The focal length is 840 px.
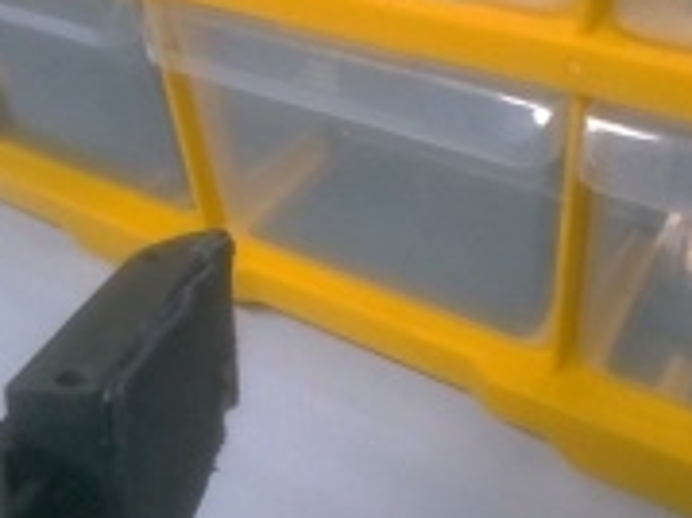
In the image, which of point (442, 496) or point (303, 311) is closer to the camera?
point (442, 496)

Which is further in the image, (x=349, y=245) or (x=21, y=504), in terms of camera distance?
(x=349, y=245)

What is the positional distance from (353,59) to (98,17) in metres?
0.08

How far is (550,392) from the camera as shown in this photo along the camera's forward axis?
0.700 ft

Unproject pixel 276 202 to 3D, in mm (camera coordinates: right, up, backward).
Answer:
(-20, 17, -254)

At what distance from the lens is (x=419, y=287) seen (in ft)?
0.78

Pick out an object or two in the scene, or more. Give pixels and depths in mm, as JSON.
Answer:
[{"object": "organizer", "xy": [608, 56], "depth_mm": 154}]

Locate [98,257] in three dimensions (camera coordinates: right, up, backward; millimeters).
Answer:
(-88, 1, -310)

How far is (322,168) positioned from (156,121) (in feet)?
0.20

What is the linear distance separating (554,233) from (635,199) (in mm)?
36

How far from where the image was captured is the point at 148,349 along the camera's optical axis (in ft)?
0.26

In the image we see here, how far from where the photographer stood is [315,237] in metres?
0.25

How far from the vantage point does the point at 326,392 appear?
0.828 feet

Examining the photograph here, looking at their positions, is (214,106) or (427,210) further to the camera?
(214,106)

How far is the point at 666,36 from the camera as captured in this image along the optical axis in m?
0.15

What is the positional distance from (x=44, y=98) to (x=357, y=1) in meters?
0.16

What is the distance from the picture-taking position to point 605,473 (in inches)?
8.44

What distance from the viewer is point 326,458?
0.23 metres
